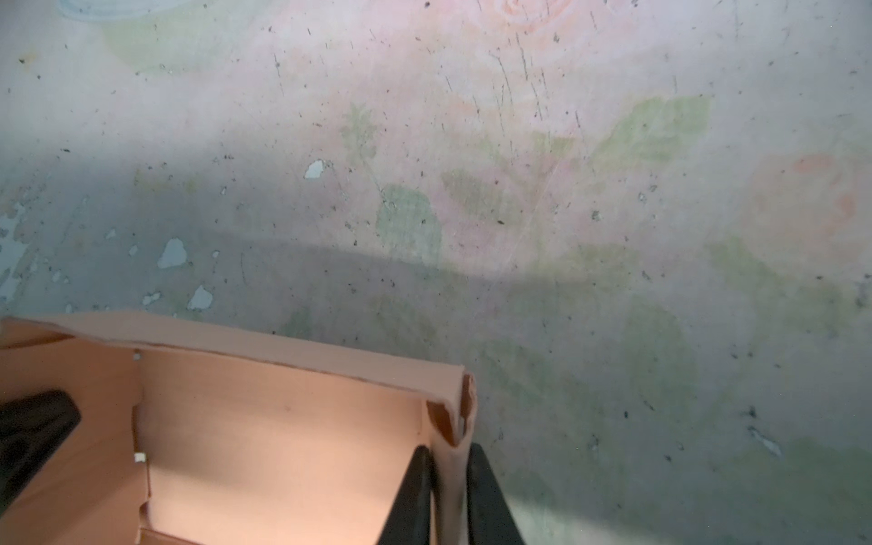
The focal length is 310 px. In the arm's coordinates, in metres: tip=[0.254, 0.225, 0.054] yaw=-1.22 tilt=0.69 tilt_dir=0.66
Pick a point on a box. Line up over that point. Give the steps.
Box: pixel (277, 430)
Where the gripper would land: (440, 461)
Error right in the image ~ -0.073 m
Error up in the image ~ 0.000 m
Image right, in the arm's axes = (cos(yaw), sin(yaw)) = (cos(-1.22), sin(-1.22)) = (0.344, -0.939)
Image up, in the arm's axes = (-sin(yaw), cos(yaw)) = (0.939, 0.344)
Move = error right * image right + error up * image up = -0.073 * (0.344, -0.939) + 0.000 * (0.939, 0.344) = (-0.025, 0.069) m
New position = tip + move = (0.254, 0.225) + (-0.025, 0.069) = (0.229, 0.294) m
Length of the move = sqrt((-0.025)**2 + 0.069**2) = 0.073 m
Lined up to begin with (within 0.02 m)? 0.073 >= 0.02, so no
